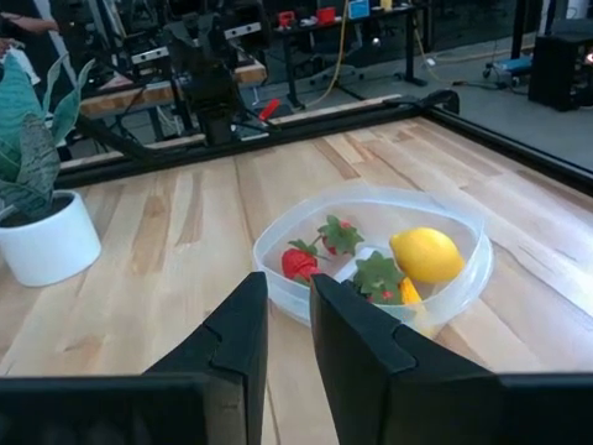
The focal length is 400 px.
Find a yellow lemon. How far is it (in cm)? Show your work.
Pixel: (430, 261)
Edge pixels: (417, 228), (438, 282)
Size in the image = √((438 - 417)² + (282 - 228)²) = 58 px
Real size ≈ 4.6 cm
Depth = focal length · real size / size in the image = 400 · 4.6 / 58 = 31.7 cm
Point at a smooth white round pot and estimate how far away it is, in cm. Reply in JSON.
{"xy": [48, 247], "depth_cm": 42.4}
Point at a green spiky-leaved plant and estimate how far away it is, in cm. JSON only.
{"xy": [5, 155], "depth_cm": 40.9}
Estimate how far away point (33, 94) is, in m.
0.461
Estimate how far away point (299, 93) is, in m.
4.038
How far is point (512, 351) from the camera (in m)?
0.266
